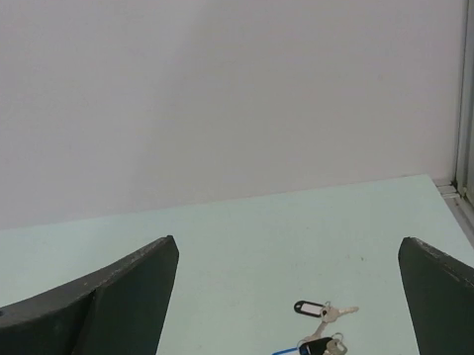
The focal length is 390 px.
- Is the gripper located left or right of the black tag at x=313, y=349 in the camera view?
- Left
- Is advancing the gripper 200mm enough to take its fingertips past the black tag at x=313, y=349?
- Yes
